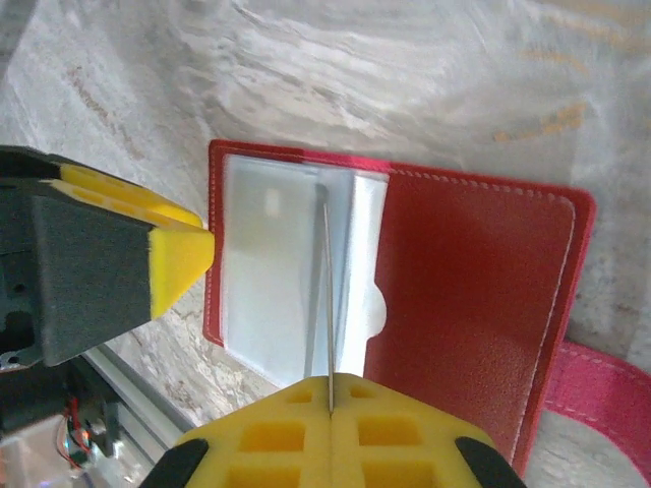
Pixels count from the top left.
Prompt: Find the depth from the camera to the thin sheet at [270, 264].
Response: about 173mm

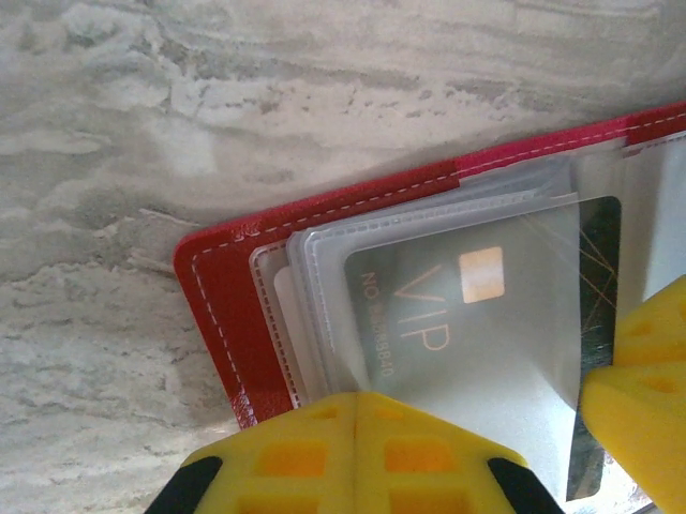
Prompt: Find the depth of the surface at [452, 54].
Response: about 79mm

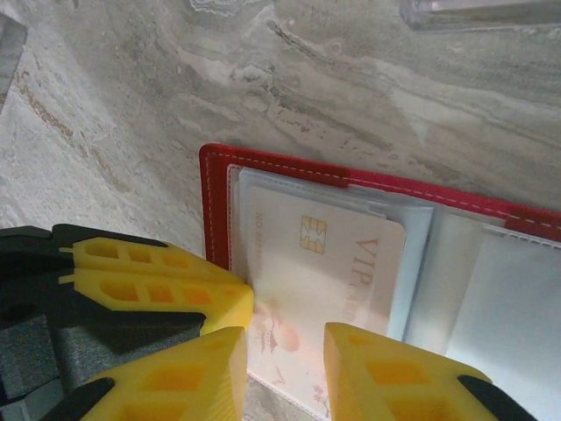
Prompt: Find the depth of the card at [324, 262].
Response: about 108mm

